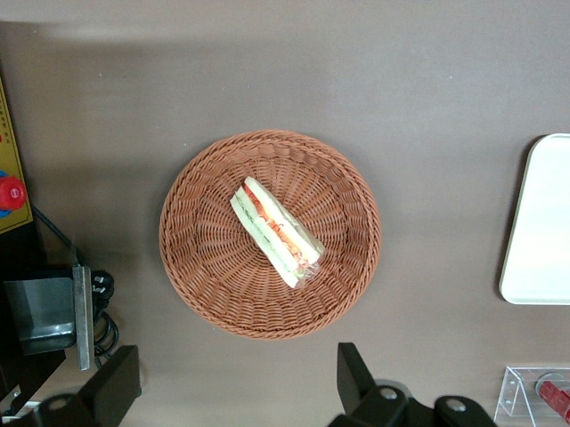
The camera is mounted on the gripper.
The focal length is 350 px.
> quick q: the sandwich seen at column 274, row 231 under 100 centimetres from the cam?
Yes
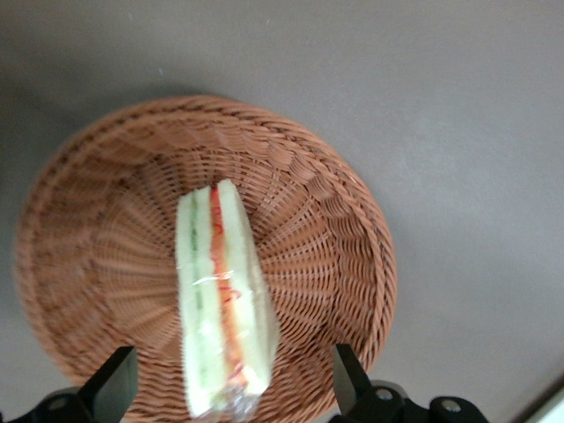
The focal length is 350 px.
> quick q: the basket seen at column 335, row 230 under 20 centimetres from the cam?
No
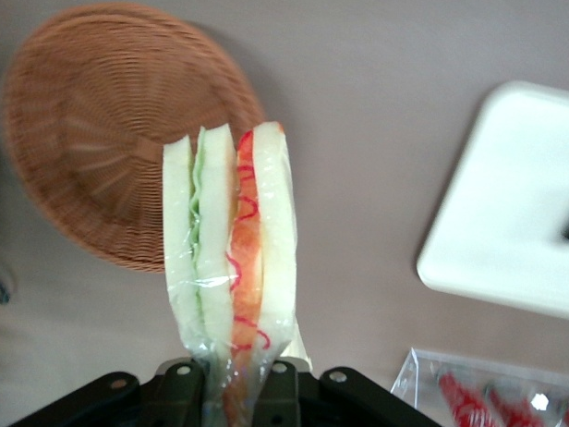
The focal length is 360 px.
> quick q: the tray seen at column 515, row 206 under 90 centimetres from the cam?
Yes
